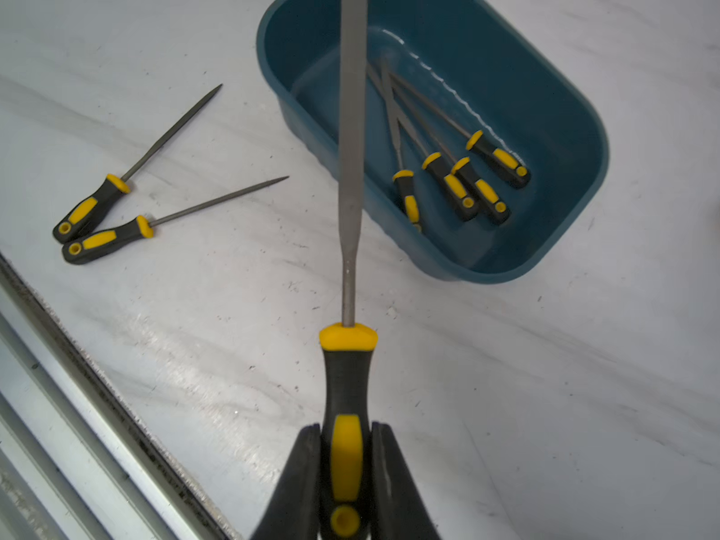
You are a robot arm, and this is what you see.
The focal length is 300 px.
estimated 3D distance, the point at [630, 511] to the point at [563, 79] (inches) ... 12.1
camera depth of the point at [630, 511] (inches) ... 9.4
additional distance the point at [281, 339] beyond the point at [352, 501] (inches) ... 6.1
